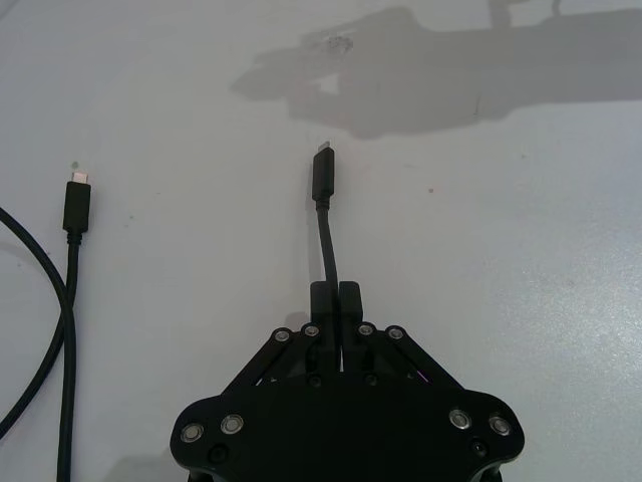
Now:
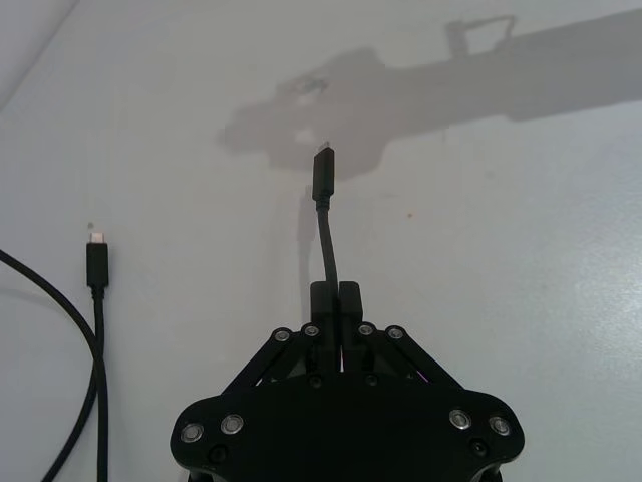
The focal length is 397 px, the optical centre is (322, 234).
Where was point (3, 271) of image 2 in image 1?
out of view
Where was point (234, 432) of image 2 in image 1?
on the gripper
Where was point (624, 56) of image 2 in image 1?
out of view
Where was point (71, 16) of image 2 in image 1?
out of view
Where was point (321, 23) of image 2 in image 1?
out of view
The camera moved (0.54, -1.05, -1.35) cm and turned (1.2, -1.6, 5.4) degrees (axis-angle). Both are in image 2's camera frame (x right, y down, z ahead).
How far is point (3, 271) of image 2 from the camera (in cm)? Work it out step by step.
Match in image 1: out of view, so can't triangulate
Estimated depth ~ 28.1 cm
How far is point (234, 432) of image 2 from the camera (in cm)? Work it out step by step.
Match in image 1: it moves with the camera, so can't triangulate
Estimated depth ~ 10.1 cm
